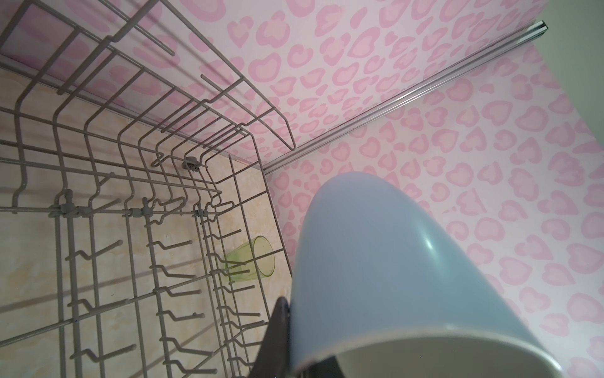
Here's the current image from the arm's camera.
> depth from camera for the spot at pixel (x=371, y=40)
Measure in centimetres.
47.8 centimetres
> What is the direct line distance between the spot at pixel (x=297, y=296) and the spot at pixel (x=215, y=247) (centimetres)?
43.6 centimetres
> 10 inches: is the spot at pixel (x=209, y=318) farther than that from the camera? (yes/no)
yes
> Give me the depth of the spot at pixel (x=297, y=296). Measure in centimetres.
7.6 centimetres
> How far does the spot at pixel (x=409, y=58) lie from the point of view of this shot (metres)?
0.578 metres
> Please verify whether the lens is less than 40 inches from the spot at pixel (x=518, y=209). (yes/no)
yes
